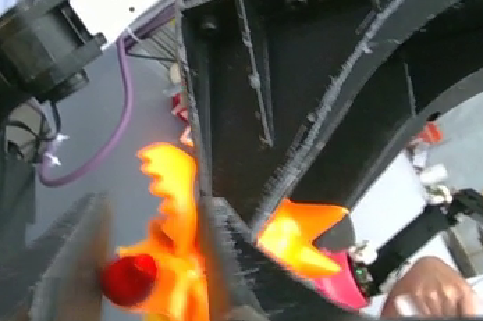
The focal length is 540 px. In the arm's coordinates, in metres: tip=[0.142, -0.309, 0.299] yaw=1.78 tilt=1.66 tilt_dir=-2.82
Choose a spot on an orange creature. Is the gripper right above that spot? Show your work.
Orange creature: pixel (155, 278)
Spot straight below the gripper: (154, 202)
Offset right in the image ≈ 0.001 m
Offset up in the image ≈ -0.024 m
Image right, in the arm's axes = (cos(yaw), sin(yaw)) = (cos(1.78), sin(1.78)) = (-0.208, 0.978)
Image up, in the arm's axes = (-sin(yaw), cos(yaw)) = (-0.978, -0.208)
Move = offset right × image right + offset up × image up = 0.001 × (-0.208, 0.978) + (-0.024) × (-0.978, -0.208) = (0.023, 0.006) m
Target = tip + move = (0.142, -0.309) + (0.023, 0.006) = (0.165, -0.303) m
Length of the move = √(0.023² + 0.006²) = 0.024 m
Lined up (within 0.02 m)? 0.024 ≥ 0.02, so no
